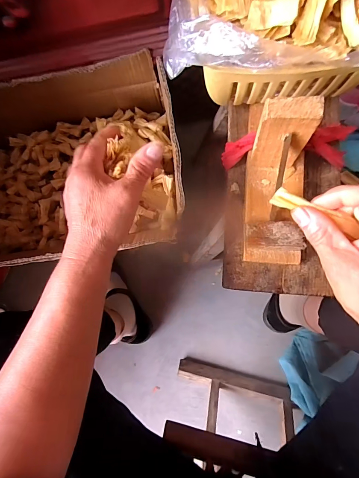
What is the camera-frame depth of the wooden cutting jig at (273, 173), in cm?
27.2
